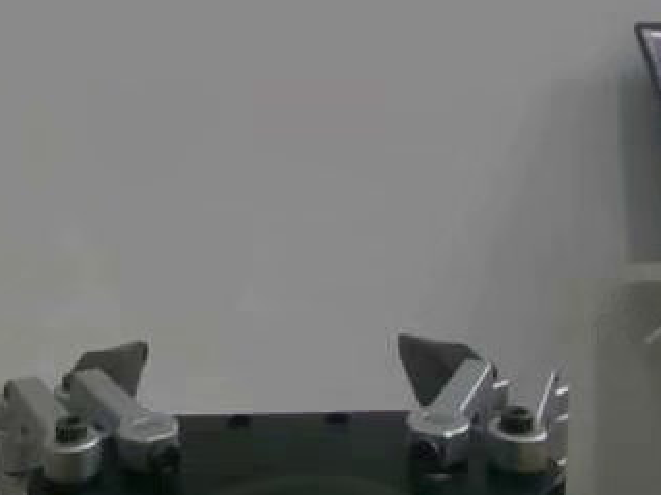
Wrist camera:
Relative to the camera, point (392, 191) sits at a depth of 26 inches.
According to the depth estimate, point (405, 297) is 26 inches from the camera.
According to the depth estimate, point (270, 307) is 26 inches from the camera.
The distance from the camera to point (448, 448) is 6 inches.
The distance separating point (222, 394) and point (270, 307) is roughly 4 inches.
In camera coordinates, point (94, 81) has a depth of 25 inches.
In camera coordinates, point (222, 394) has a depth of 25 inches.
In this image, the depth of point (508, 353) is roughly 27 inches.
